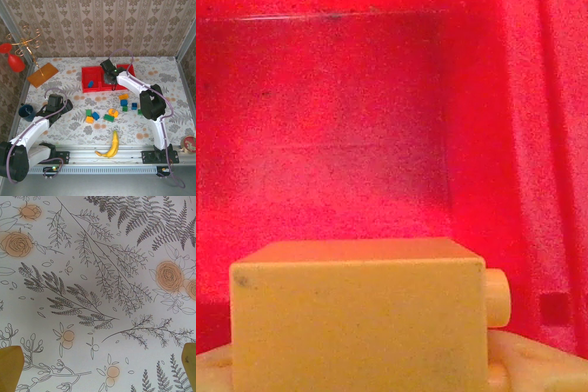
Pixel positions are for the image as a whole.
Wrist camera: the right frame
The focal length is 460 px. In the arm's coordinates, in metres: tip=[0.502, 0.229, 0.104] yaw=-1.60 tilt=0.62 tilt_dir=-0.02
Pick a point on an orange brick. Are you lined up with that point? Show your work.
Orange brick: at (355, 358)
Going straight down, the gripper lands at: (369, 361)
Error right in the picture ≈ -0.001 m
Error up in the picture ≈ 0.007 m
Picture right, in the arm's axes = (cos(yaw), sin(yaw)) = (cos(-1.60), sin(-1.60)) = (-0.029, -1.000)
Picture up, in the arm's axes = (-sin(yaw), cos(yaw)) = (1.000, -0.029)
Move = error right × picture right + error up × picture up = -0.001 × (-0.029, -1.000) + 0.007 × (1.000, -0.029) = (0.007, 0.001) m
Target = tip + move = (0.502, 0.229) + (0.007, 0.001) = (0.509, 0.230) m
Distance to move = √(0.007² + 0.001²) = 0.007 m
Lined up (within 0.02 m)? 0.007 < 0.02, so yes
